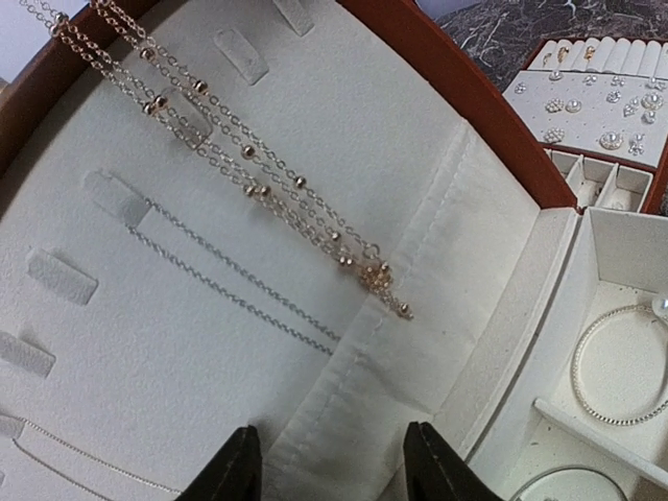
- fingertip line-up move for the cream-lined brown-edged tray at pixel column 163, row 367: Left 0.05 metres, then up 0.02 metres.
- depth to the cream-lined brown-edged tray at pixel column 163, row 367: 0.09 metres.
